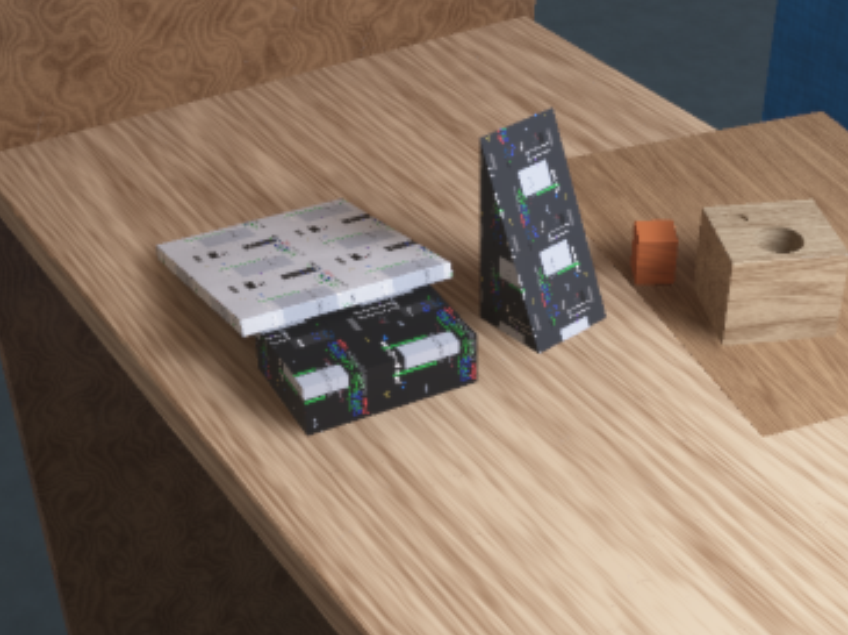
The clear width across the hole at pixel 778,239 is 35 mm.
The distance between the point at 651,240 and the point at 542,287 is 99 mm.
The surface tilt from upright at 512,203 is 23 degrees.
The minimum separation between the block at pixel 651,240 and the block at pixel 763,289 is 14 mm.
